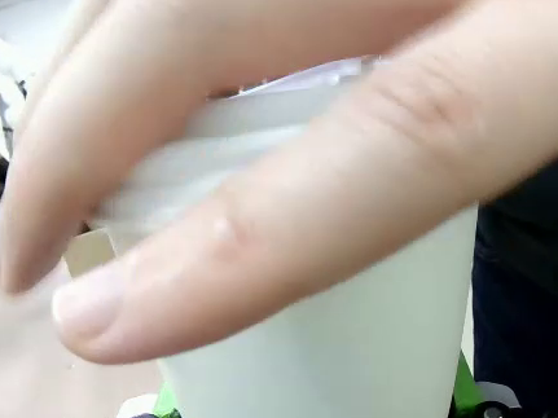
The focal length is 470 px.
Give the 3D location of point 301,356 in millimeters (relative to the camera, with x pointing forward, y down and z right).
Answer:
(75, 24, 4)

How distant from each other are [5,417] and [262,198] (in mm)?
381

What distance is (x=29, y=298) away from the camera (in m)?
0.53

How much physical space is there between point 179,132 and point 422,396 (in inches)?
2.68

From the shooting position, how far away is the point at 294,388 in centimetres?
7.8

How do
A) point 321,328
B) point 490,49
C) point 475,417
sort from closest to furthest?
point 490,49
point 321,328
point 475,417

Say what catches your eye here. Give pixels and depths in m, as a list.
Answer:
- cup (321,348): 0.074 m

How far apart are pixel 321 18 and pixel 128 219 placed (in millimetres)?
43

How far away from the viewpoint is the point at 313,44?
0.210 ft

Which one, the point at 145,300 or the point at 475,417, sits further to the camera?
the point at 475,417

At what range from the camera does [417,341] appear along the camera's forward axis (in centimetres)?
7.9

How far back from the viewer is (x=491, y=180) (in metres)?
0.05

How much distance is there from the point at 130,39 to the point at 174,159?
0.75 inches

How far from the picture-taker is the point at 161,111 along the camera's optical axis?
66mm

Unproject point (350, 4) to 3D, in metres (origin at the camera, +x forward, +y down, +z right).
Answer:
(0.060, -0.028, 0.010)

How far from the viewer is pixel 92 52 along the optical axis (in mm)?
64

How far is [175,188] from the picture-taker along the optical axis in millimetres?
69

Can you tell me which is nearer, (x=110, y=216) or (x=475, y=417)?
(x=110, y=216)
